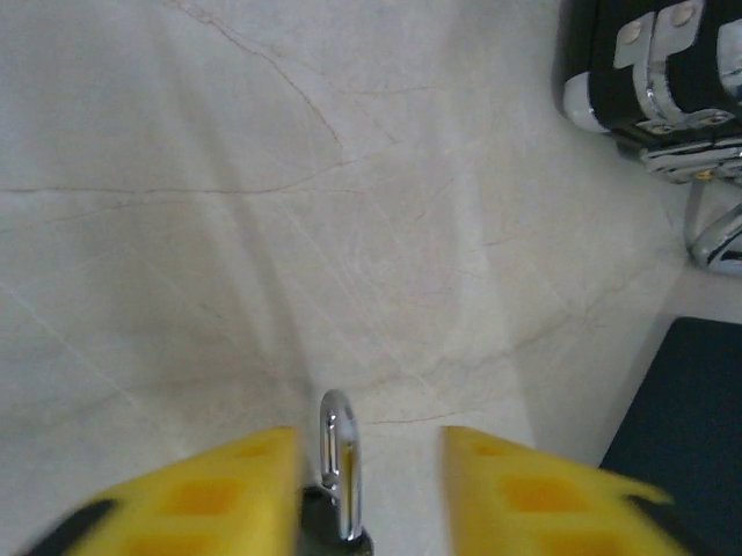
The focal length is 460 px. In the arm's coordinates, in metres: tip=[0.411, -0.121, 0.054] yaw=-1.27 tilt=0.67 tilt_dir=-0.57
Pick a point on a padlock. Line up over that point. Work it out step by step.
Padlock: pixel (333, 532)
Spot straight below the gripper: (317, 417)
Gap right in the image ≈ -0.004 m
Gap up in the image ≈ -0.020 m
Image right, in the arm's axes = (cos(yaw), sin(yaw)) = (cos(-1.27), sin(-1.27)) = (0.296, -0.955)
Image up, in the arm's axes = (-sin(yaw), cos(yaw)) = (0.955, 0.296)
Move = gap right * image right + gap up * image up = -0.004 * (0.296, -0.955) + (-0.020) * (0.955, 0.296) = (-0.020, -0.002) m
Target = tip + move = (0.411, -0.121) + (-0.020, -0.002) = (0.391, -0.123) m
Distance to move = sqrt((-0.020)^2 + (-0.002)^2) = 0.02010 m
Lined up already (within 0.02 m)? 0.02010 >= 0.02, so no
